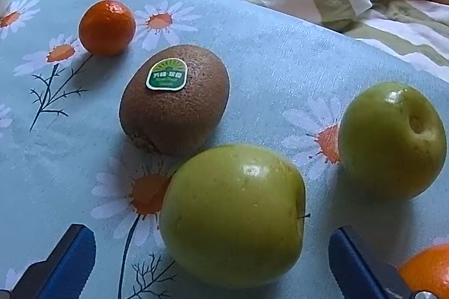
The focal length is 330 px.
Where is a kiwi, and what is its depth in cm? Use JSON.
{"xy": [168, 122], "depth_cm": 14.4}
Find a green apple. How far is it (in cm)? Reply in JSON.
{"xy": [234, 206], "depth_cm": 10.1}
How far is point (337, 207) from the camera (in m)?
0.149
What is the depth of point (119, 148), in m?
0.172
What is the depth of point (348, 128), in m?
0.137
